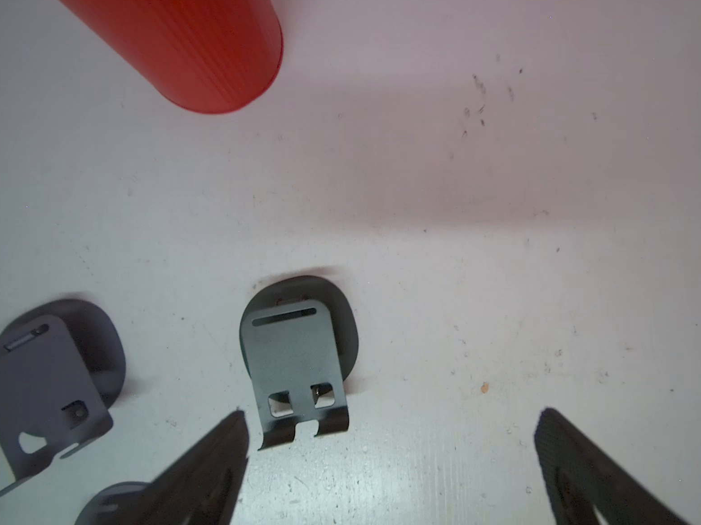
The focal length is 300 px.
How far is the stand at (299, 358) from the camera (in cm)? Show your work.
Physical size ≈ 7.5 cm
Opposite edges: (247, 369), (358, 346)
Size in pixels = √((358 - 247)² + (369 - 346)²) = 113 px
Distance = focal length × physical size / size in pixels = 300 × 7.5 / 113 = 19.9 cm
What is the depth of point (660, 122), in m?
0.262
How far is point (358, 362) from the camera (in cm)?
22.8
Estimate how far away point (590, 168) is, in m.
0.255
